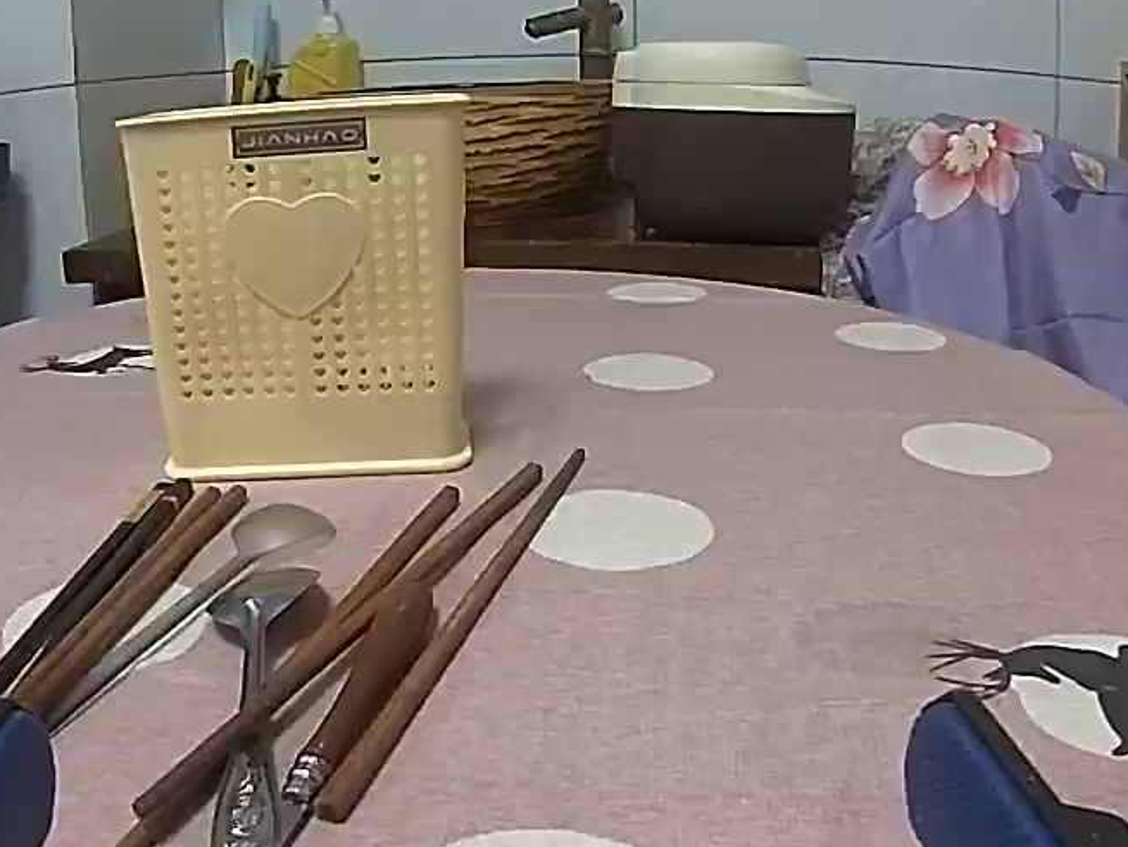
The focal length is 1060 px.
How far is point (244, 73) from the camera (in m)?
1.407
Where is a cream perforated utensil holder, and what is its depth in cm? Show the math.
Pixel: (297, 233)
Opposite edges: (292, 104), (308, 473)
Size in the image = sqrt((308 - 292)^2 + (473 - 104)^2) = 369 px
Physical size: about 15.4 cm
Depth = focal length * physical size / size in the image = 1060 * 15.4 / 369 = 44.2 cm
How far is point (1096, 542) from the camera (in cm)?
34.9
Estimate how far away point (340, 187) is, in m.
0.408
